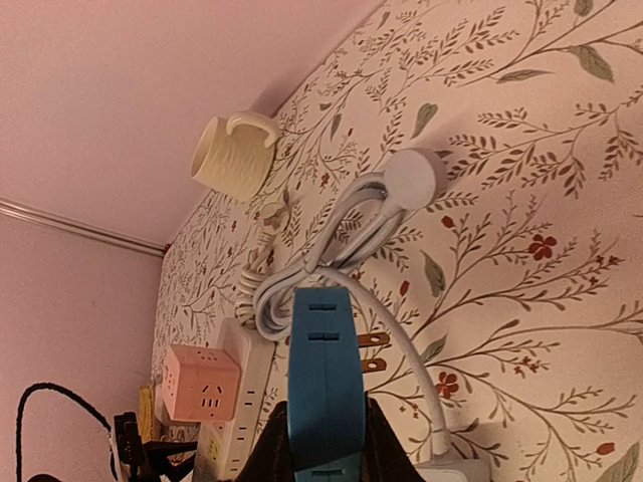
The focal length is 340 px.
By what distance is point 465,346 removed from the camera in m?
0.17

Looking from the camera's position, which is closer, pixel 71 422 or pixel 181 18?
pixel 181 18

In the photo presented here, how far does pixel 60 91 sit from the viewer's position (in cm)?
41.9

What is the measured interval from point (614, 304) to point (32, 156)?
88.9cm

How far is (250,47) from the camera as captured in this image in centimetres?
41.0

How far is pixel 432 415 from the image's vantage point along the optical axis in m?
0.15

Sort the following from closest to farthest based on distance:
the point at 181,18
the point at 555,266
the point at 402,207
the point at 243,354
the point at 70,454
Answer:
the point at 555,266, the point at 402,207, the point at 243,354, the point at 181,18, the point at 70,454

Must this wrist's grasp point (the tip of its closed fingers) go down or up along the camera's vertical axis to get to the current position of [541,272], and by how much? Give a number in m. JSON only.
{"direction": "up", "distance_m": 0.036}

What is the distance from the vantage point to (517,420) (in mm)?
131

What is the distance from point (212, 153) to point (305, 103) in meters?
0.13

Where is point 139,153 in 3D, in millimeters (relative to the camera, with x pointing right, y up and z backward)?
(-353, 165, -578)

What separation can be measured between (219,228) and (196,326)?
0.542 feet

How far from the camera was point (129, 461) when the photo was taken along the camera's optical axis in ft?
0.82

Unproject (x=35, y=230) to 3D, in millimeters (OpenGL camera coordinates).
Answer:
(-793, 25, -714)

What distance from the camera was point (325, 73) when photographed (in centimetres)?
38.5

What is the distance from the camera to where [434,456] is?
0.14m

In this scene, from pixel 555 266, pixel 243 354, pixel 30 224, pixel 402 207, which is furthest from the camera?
pixel 30 224

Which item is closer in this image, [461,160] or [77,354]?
[461,160]

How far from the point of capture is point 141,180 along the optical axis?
65.2 centimetres

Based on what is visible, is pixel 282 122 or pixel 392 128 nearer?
pixel 392 128

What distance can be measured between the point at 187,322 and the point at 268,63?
0.45m

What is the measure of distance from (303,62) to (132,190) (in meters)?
0.49

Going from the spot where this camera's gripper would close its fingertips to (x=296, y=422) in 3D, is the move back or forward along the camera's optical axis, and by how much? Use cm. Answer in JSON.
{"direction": "back", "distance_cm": 2.1}

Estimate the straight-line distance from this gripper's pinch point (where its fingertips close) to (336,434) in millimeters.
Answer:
24

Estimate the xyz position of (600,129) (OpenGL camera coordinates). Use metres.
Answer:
(0.142, 0.057, -0.130)

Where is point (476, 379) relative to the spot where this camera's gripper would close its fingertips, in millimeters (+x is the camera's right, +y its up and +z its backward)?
(79, -21, -64)

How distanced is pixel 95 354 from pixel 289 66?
0.82 m
